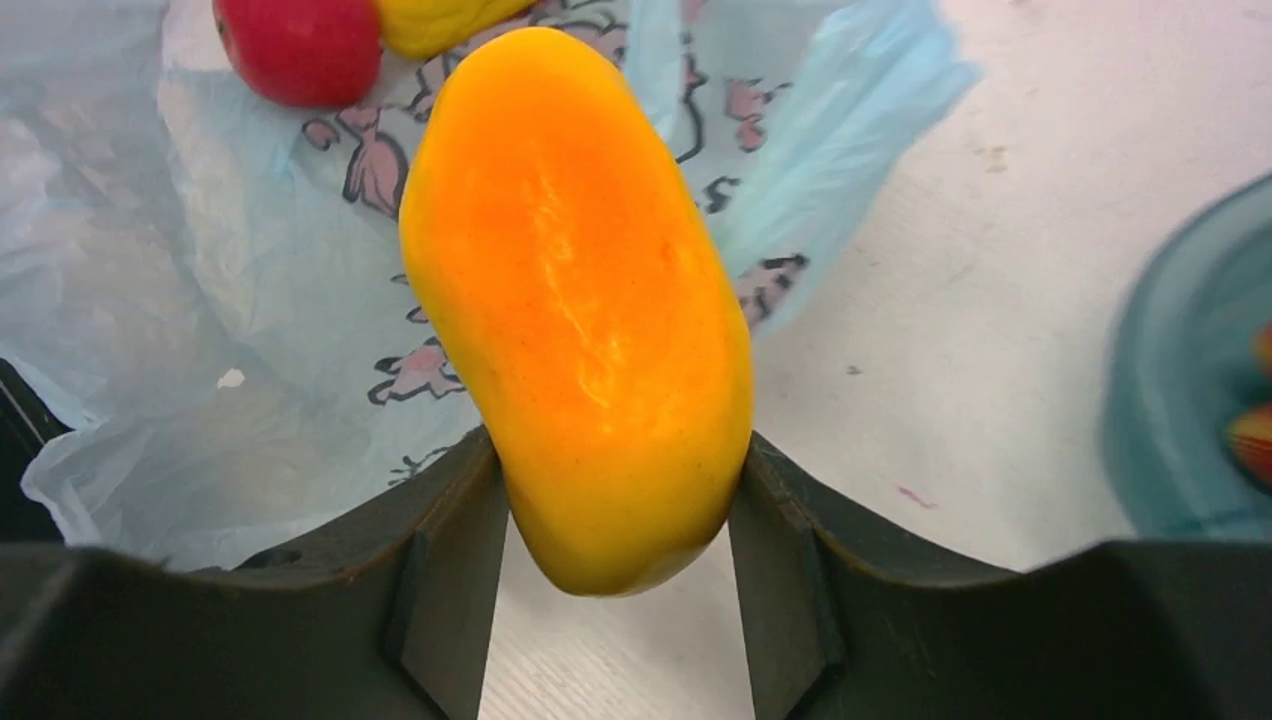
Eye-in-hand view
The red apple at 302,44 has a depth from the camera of 319 millimeters.
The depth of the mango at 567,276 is 114 millimeters.
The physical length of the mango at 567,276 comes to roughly 106 millimeters.
